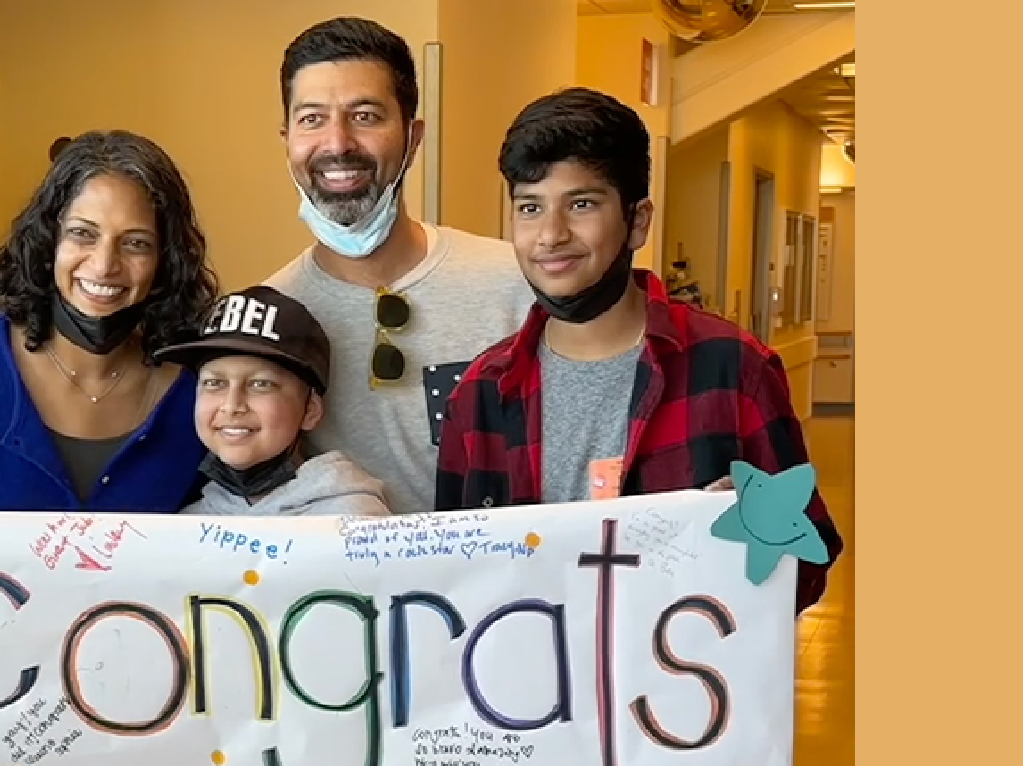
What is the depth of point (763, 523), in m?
1.670
